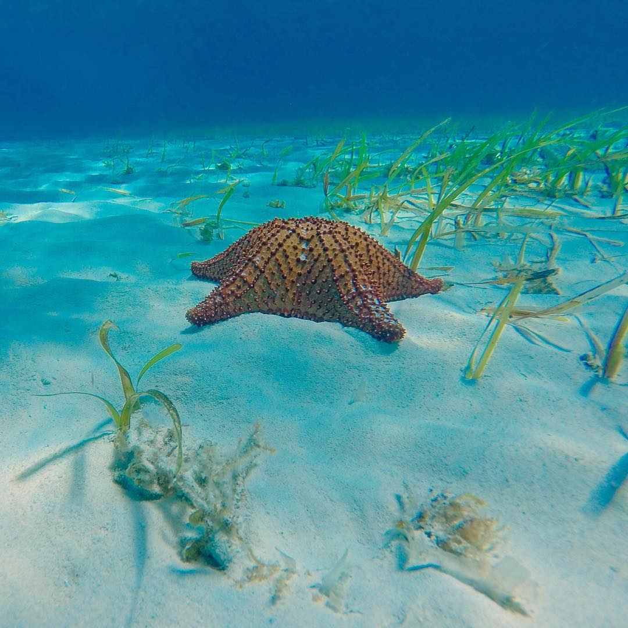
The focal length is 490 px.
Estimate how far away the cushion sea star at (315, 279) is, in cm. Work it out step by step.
Endpoints: (191, 263), (445, 286)
Real size ≈ 22.2 cm
Apparent size = √((445 - 191)² + (286 - 263)²) = 255 px
Depth = focal length · real size / apparent size = 490 · 22.2 / 255 = 42.7 cm
